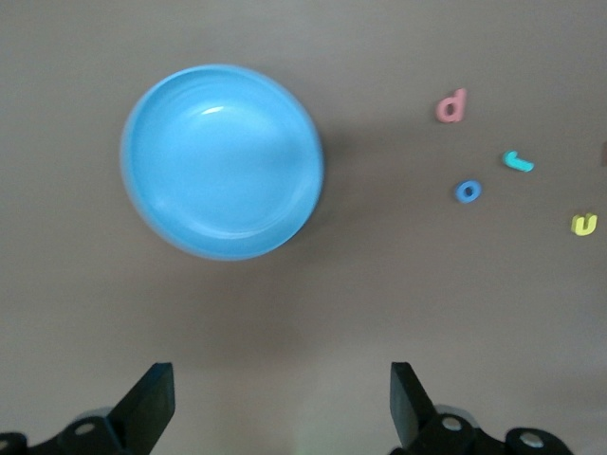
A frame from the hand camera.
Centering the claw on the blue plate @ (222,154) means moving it seventy-eight millimetres to the left and one hundred twenty-three millimetres up.
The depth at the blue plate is three hundred eighty-three millimetres.
